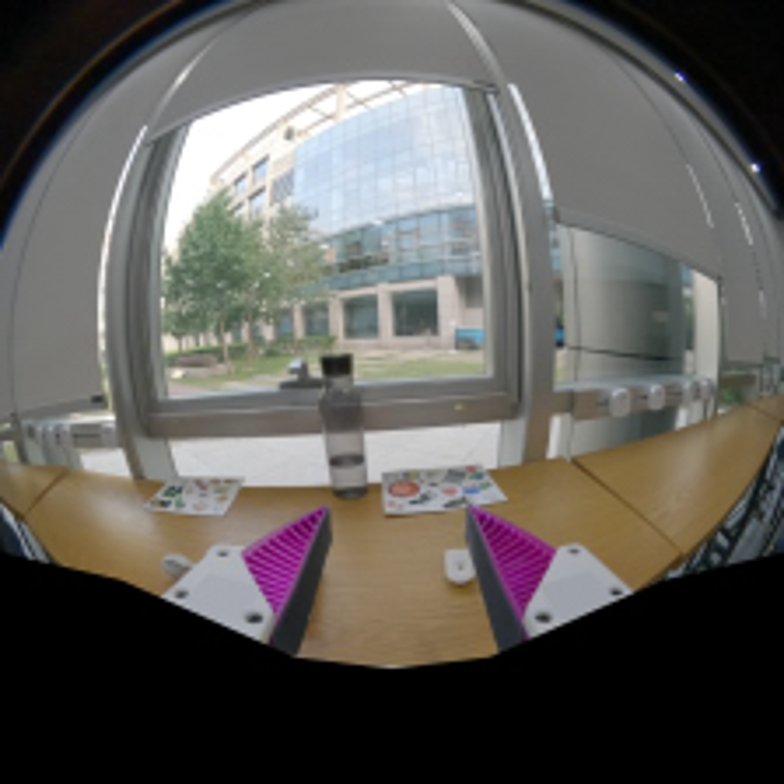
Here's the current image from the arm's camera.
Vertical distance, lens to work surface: 30 cm
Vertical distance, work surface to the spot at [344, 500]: 0 cm
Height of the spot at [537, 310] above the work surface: 32 cm
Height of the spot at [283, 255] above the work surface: 47 cm
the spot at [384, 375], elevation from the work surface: 19 cm
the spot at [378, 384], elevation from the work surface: 18 cm
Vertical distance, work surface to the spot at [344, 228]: 52 cm
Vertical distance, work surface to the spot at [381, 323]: 30 cm
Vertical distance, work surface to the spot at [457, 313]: 31 cm
